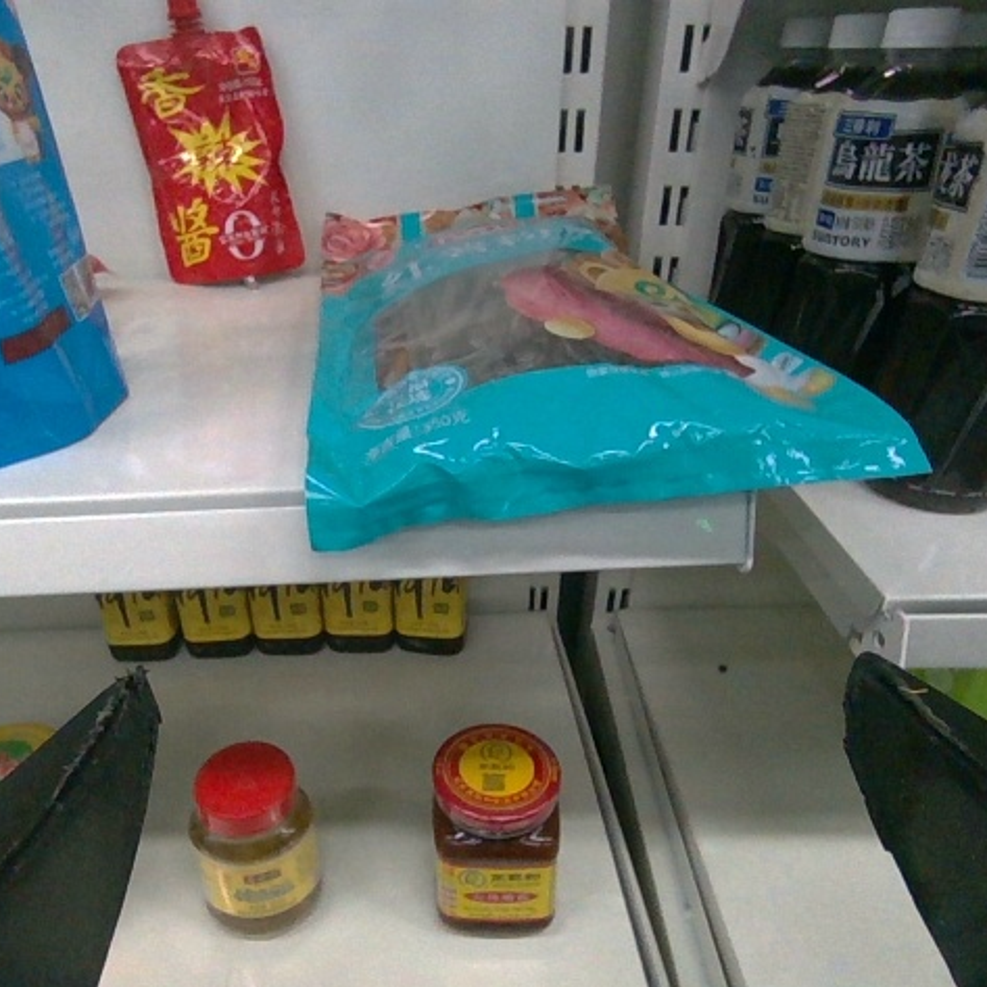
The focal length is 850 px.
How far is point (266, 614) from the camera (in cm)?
70.3
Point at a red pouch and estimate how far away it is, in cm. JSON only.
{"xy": [199, 84], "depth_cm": 53.4}
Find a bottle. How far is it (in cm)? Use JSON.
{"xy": [973, 339], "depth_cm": 36.4}
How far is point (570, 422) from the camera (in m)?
0.285
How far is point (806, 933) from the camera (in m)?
0.496
